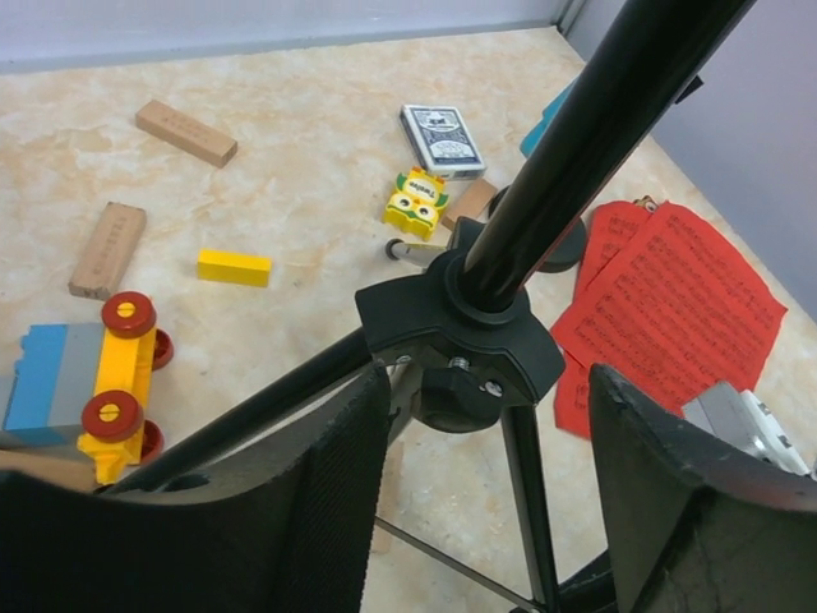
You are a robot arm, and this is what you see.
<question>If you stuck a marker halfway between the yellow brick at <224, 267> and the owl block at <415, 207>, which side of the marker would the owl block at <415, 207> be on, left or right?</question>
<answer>right</answer>
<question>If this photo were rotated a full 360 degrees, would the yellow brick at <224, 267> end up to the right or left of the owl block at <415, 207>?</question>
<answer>left</answer>
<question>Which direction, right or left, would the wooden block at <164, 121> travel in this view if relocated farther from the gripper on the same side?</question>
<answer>left</answer>
